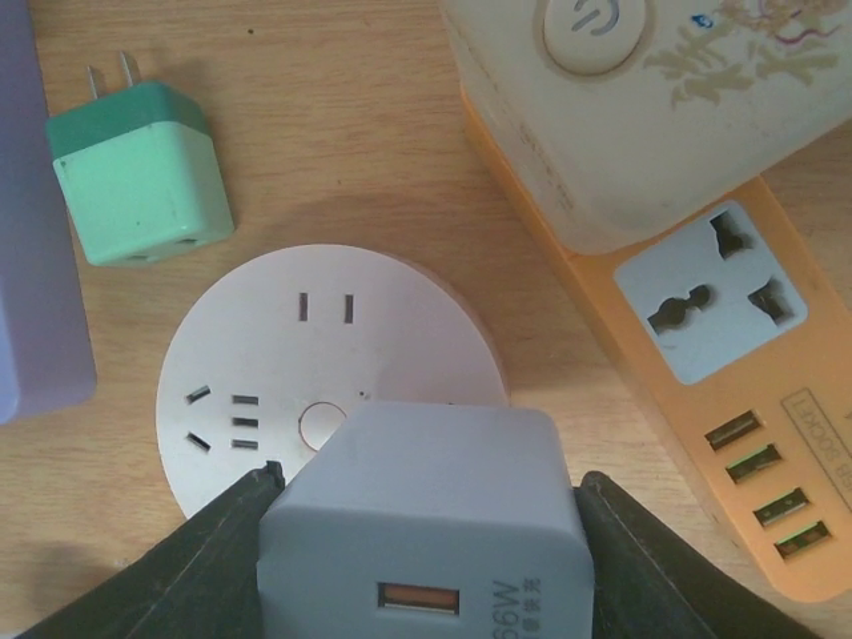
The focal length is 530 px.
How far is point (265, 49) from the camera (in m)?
0.167
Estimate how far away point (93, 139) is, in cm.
14.9
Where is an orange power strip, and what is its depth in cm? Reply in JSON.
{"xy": [755, 433], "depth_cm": 12.6}
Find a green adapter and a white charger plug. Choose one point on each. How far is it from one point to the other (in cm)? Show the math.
Green adapter: at (135, 153), depth ≈ 14.7 cm
White charger plug: at (430, 525), depth ≈ 7.4 cm
Offset in the image plane ≈ 11.2 cm
Depth offset = 14.7 - 7.4 = 7.3 cm
Distance = √(offset in the image plane² + depth offset²) = √(11.2² + 7.3²) = 13.4 cm
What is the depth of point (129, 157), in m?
0.148
